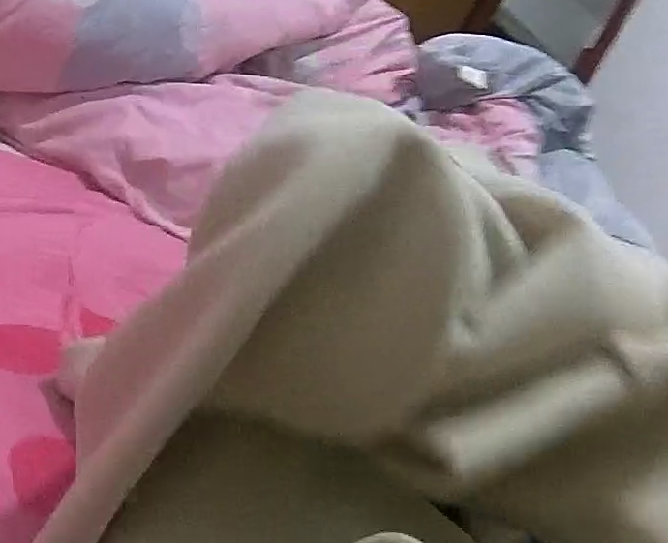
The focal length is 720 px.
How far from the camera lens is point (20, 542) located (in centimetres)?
20.2

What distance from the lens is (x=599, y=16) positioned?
2.61 m

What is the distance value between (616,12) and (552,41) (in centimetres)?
49.5

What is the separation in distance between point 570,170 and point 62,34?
2.381 feet

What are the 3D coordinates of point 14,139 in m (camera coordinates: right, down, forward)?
(-0.270, -0.122, 0.577)

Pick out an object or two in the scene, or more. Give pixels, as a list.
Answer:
- beige garment (387,308)

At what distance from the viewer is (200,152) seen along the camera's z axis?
0.62 m

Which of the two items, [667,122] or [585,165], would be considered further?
[667,122]

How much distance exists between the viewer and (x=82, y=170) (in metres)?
0.59

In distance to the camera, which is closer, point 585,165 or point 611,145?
point 585,165

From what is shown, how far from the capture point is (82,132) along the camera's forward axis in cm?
58.7

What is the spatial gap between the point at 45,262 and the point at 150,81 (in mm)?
277

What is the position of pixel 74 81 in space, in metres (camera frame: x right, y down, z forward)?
(-0.216, -0.170, 0.583)

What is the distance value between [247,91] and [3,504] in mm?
563

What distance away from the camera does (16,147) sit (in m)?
0.58

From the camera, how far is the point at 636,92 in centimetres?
217.3

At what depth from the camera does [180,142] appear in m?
0.62
